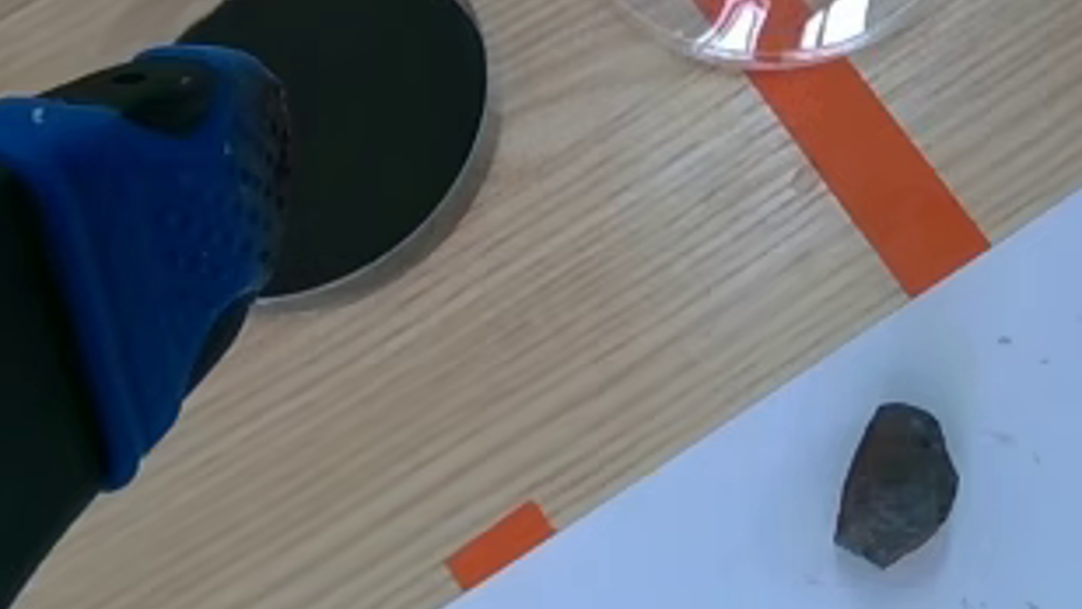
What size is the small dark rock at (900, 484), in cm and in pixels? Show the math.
True span ≈ 2.7 cm
Endpoints: (865, 555), (934, 417)
Apparent span = sqrt((934 - 865)^2 + (555 - 417)^2) = 154 px
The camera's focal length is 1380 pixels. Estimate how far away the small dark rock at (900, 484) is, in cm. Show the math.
Depth = focal length * true span / apparent span = 1380 * 2.7 / 154 = 24.2 cm
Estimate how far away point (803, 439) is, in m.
0.262
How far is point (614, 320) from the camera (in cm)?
27.5
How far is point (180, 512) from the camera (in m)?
0.264
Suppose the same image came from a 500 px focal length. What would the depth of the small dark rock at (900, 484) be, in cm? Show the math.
Depth = focal length * true span / apparent span = 500 * 2.7 / 154 = 8.8 cm
